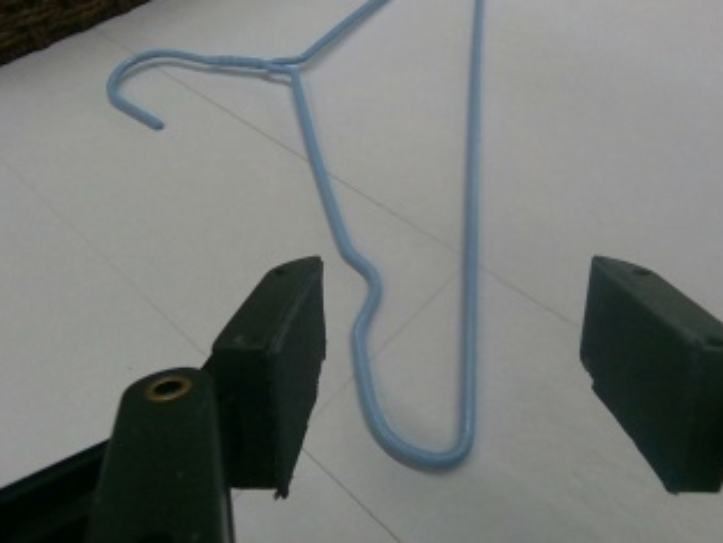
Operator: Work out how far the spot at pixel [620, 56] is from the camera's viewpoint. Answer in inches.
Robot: From the lens, the spot at pixel [620, 56] is about 10.6 in away.
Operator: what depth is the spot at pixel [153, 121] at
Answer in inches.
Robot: Relative to the camera, the spot at pixel [153, 121] sits at a depth of 10.2 in.
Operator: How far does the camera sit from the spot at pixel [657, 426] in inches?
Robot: The spot at pixel [657, 426] has a depth from the camera of 2.9 in.
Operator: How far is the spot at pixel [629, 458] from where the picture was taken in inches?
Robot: The spot at pixel [629, 458] sits 5.7 in from the camera.
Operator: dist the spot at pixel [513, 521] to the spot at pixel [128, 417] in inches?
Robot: The vector from the spot at pixel [513, 521] to the spot at pixel [128, 417] has a length of 4.5 in.
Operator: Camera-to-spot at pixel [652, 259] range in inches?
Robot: By my estimate, the spot at pixel [652, 259] is 7.3 in from the camera.
